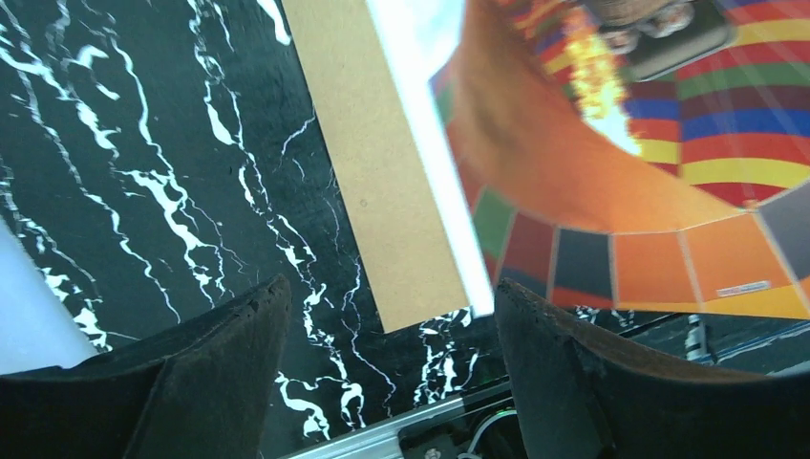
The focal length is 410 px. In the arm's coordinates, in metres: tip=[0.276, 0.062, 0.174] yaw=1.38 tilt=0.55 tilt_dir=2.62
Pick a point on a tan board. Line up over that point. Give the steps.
Tan board: pixel (412, 272)
Going straight down, the gripper lands at: (351, 184)
Error right in the picture: about 0.044 m
Error up in the picture: about -0.072 m
Picture right, in the arm's axes = (cos(yaw), sin(yaw)) = (cos(1.38), sin(1.38)) = (0.190, 0.982)
Picture up, in the arm's axes = (-sin(yaw), cos(yaw)) = (-0.982, 0.190)
Move = error right * picture right + error up * picture up = 0.044 * (0.190, 0.982) + (-0.072) * (-0.982, 0.190) = (0.079, 0.030) m
Target = tip + move = (0.276, 0.062) + (0.079, 0.030) = (0.355, 0.092) m
Length of the move = sqrt(0.079^2 + 0.030^2) = 0.085 m
Lined up already (within 0.02 m)? 0.085 >= 0.02, so no
